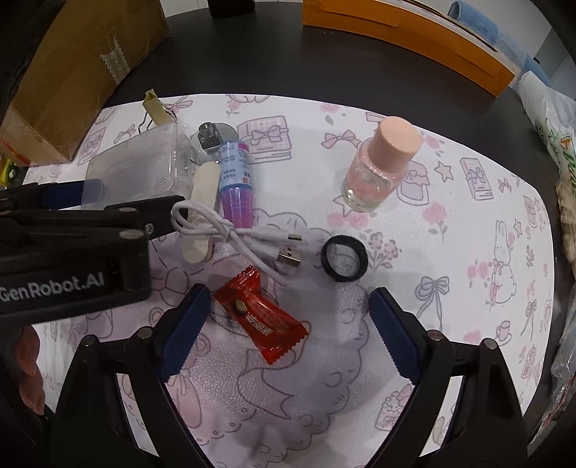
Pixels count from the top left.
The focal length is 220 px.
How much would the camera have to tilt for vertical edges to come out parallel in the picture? 75°
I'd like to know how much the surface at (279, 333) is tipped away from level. 11°
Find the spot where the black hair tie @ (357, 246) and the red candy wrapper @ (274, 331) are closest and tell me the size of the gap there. 2.9 cm
